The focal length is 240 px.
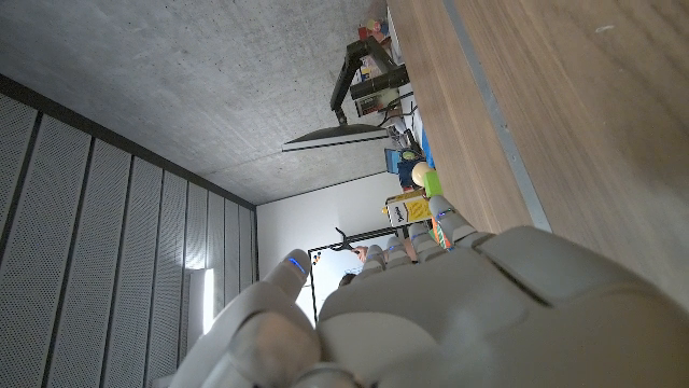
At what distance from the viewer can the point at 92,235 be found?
121.5 centimetres

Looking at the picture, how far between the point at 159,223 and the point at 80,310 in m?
0.58

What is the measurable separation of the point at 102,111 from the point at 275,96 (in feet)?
2.97

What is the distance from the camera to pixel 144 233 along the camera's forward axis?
4.820 ft

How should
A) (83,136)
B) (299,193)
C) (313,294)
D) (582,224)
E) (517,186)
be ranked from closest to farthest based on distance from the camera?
1. (582,224)
2. (517,186)
3. (83,136)
4. (313,294)
5. (299,193)

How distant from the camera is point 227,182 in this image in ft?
7.06

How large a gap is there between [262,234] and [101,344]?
1.51 meters

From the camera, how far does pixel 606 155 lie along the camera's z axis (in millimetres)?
118

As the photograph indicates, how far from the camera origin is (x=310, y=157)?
2.00 meters

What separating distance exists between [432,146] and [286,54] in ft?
3.21

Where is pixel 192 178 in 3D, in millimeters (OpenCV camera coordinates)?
(-1228, -203, 1909)

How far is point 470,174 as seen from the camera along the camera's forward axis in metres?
0.30

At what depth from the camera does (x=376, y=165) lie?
7.583 ft

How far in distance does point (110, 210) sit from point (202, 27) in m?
1.05

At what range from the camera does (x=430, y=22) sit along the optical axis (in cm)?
32.8

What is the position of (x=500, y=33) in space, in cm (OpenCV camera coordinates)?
(11.7, -11.9, 18.0)

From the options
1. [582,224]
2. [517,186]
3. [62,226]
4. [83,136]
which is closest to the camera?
[582,224]

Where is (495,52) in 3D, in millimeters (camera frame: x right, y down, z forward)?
(121, -113, 192)

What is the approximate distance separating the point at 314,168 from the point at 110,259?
1449 mm

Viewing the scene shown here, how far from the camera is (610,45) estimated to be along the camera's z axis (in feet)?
0.34

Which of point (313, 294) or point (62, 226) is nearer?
point (62, 226)

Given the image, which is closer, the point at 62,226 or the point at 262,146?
the point at 62,226

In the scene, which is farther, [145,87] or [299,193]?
[299,193]
